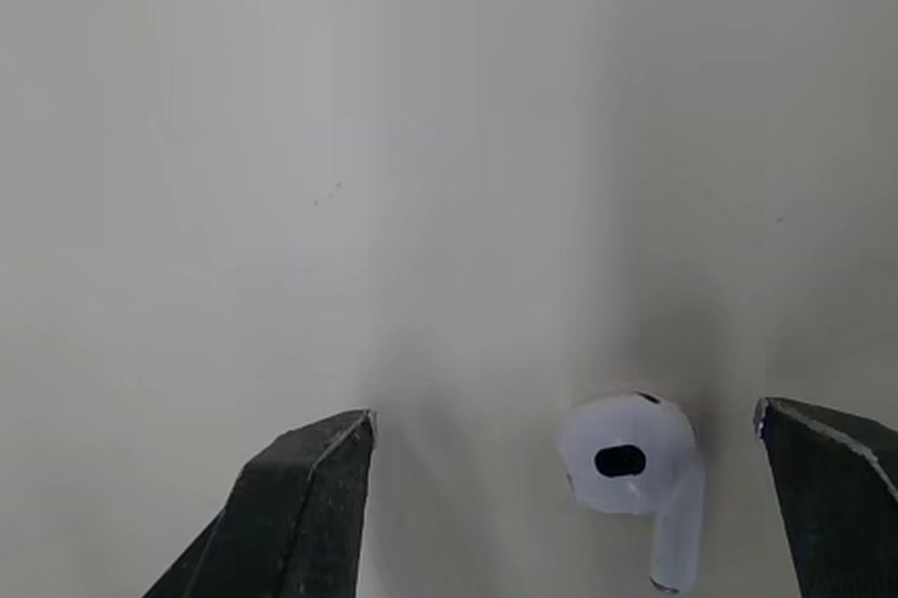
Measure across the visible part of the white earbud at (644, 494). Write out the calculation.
Actual size ≈ 1.4 cm
Edge pixels: (597, 510), (705, 474)
Size in pixels = √((705 − 597)² + (510 − 474)²) = 114 px
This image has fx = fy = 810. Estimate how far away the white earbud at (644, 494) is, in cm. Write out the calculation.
Depth = focal length × actual size ÷ size in pixels = 810 × 1.4 ÷ 114 = 9.9 cm
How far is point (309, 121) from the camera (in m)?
0.094
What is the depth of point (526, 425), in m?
0.104
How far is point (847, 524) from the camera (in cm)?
7.8
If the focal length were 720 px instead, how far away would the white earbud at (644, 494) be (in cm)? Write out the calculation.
Depth = focal length × actual size ÷ size in pixels = 720 × 1.4 ÷ 114 = 8.8 cm
